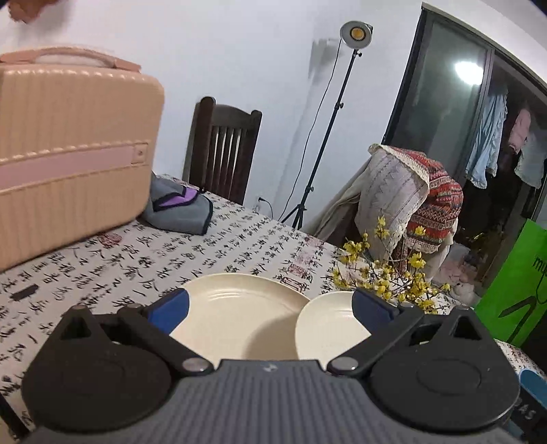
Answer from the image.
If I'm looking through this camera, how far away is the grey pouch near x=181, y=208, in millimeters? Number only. 467
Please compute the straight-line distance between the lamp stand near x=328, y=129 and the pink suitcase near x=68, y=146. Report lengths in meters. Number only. 1.545
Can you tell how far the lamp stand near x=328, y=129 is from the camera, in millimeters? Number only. 1538
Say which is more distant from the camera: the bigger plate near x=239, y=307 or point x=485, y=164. point x=485, y=164
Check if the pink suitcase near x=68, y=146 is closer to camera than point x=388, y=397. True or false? false
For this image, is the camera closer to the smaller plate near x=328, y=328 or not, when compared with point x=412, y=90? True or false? true
